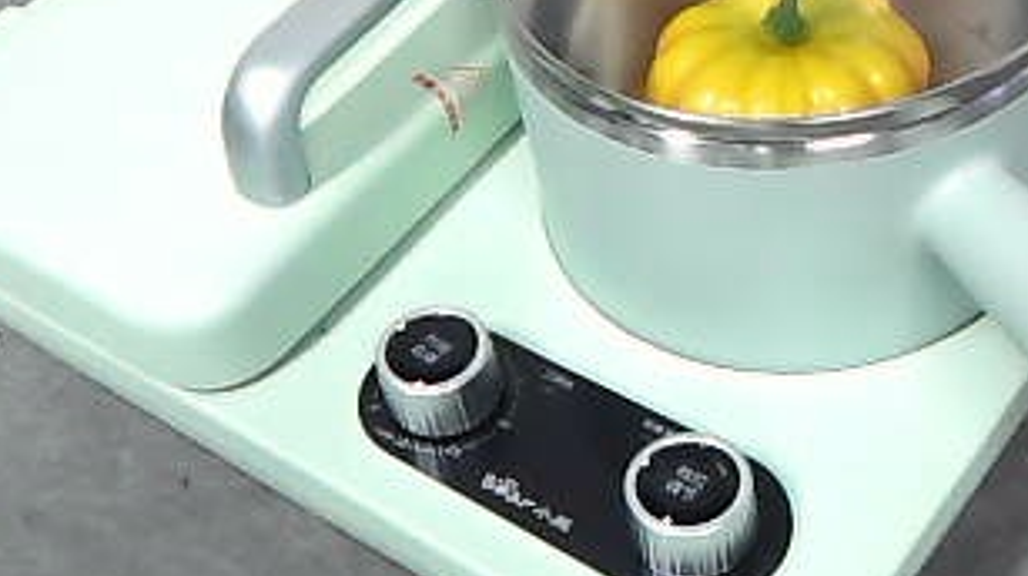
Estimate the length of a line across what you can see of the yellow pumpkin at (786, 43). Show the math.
True size ≈ 7.4 cm
Edge pixels: (657, 43), (922, 43)
Apparent size = 922 - 657 = 265 px
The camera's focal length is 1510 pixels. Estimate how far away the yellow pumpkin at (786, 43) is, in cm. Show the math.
Depth = focal length * true size / apparent size = 1510 * 7.4 / 265 = 42.2 cm
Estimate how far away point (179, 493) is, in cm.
49.2
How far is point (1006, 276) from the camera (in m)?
0.355
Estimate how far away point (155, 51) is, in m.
0.484
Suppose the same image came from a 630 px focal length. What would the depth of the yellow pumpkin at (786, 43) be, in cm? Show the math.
Depth = focal length * true size / apparent size = 630 * 7.4 / 265 = 17.6 cm
